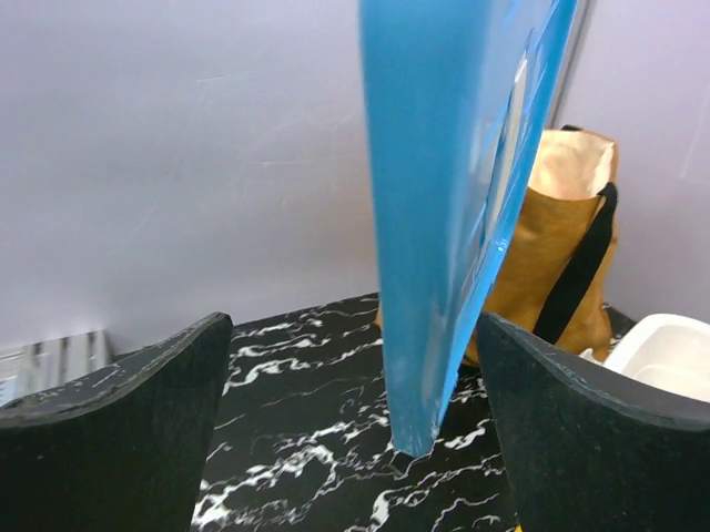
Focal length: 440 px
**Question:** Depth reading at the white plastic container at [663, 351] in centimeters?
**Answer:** About 39.1 cm.

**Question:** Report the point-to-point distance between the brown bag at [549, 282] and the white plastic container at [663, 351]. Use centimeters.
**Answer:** About 11.5 cm.

